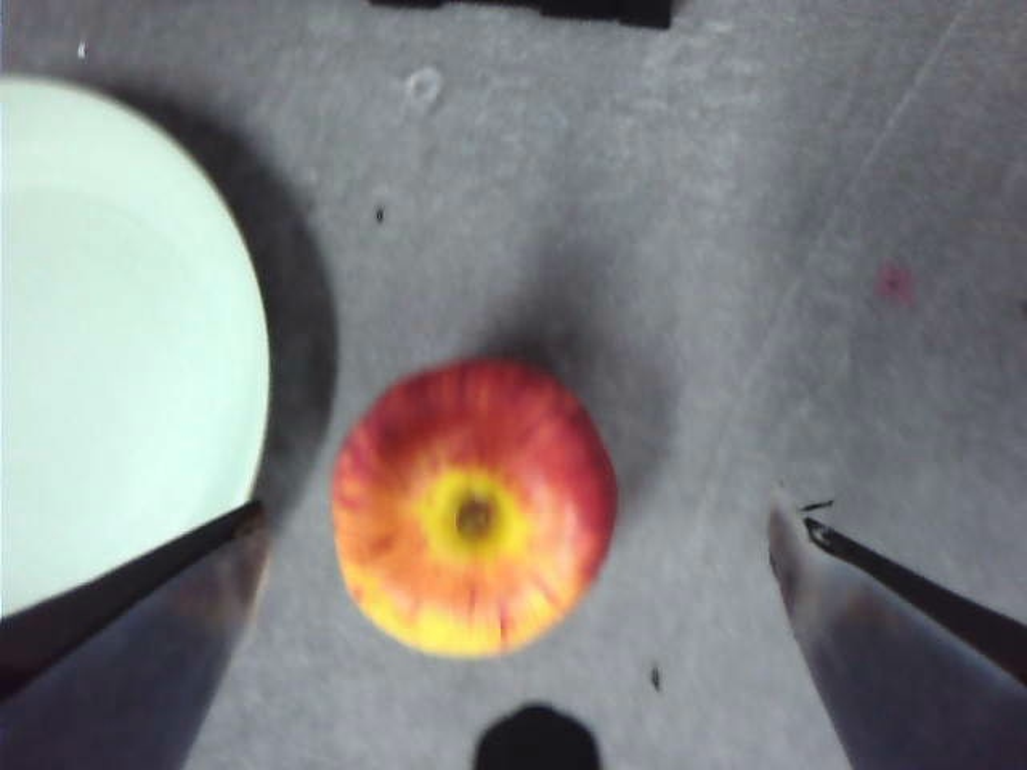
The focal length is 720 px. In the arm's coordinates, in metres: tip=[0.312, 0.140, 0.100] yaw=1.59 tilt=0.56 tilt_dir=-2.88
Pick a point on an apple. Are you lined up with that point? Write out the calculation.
Apple: pixel (475, 482)
Where the gripper would land: (543, 520)
Error right in the picture ≈ -0.016 m
Error up in the picture ≈ 0.008 m
Picture right, in the arm's axes = (cos(yaw), sin(yaw)) = (cos(1.59), sin(1.59)) = (-0.019, 1.000)
Picture up, in the arm's axes = (-sin(yaw), cos(yaw)) = (-1.000, -0.019)
Move = error right × picture right + error up × picture up = -0.016 × (-0.019, 1.000) + 0.008 × (-1.000, -0.019) = (-0.008, -0.016) m
Target = tip + move = (0.312, 0.140) + (-0.008, -0.016) = (0.304, 0.124) m
Length of the move = √((-0.008)² + (-0.016)²) = 0.018 m
Lined up (within 0.02 m)? 0.018 < 0.02, so yes
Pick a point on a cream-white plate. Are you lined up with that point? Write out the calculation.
Cream-white plate: pixel (137, 329)
Where the gripper would land: (543, 520)
Error right in the picture ≈ -0.145 m
Error up in the picture ≈ 0.061 m
Picture right, in the arm's axes = (cos(yaw), sin(yaw)) = (cos(1.59), sin(1.59)) = (-0.019, 1.000)
Picture up, in the arm's axes = (-sin(yaw), cos(yaw)) = (-1.000, -0.019)
Move = error right × picture right + error up × picture up = -0.145 × (-0.019, 1.000) + 0.061 × (-1.000, -0.019) = (-0.058, -0.146) m
Target = tip + move = (0.312, 0.140) + (-0.058, -0.146) = (0.254, -0.006) m
Length of the move = √((-0.058)² + (-0.146)²) = 0.157 m
Lined up (within 0.02 m)? 0.157 ≥ 0.02, so no
